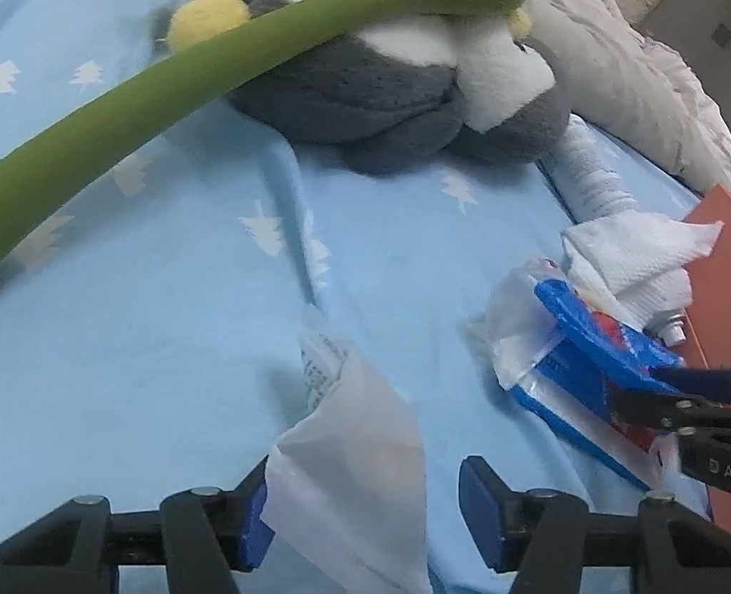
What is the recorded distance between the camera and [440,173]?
1.227 feet

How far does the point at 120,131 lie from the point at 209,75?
1.90 inches

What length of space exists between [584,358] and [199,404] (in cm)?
19.1

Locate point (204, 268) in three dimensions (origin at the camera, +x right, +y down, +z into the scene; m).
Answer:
(-0.072, -0.013, 0.232)

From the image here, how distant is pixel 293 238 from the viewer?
266mm

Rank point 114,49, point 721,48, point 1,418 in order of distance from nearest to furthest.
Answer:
point 1,418
point 114,49
point 721,48

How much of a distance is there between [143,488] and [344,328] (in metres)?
0.11

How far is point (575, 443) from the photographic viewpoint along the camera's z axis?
0.886ft

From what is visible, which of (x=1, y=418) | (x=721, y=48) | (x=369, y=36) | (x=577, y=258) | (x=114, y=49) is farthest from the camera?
(x=721, y=48)

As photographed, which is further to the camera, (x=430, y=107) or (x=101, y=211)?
(x=430, y=107)

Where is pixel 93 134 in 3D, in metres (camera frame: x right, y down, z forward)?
(-0.106, -0.065, 0.183)

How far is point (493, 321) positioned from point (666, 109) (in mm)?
555

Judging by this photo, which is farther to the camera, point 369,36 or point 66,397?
point 369,36

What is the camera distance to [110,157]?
0.627 ft

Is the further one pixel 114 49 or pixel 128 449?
pixel 114 49

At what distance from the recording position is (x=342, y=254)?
10.79 inches

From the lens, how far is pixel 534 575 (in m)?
0.07

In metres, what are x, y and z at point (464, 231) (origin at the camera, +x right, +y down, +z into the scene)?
(0.064, -0.043, 0.344)

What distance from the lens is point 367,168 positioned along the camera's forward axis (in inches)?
12.87

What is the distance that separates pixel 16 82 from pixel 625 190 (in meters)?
0.46

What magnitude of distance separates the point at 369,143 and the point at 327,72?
62 mm

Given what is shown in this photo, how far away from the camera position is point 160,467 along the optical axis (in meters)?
0.17

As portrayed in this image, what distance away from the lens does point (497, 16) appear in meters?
0.34
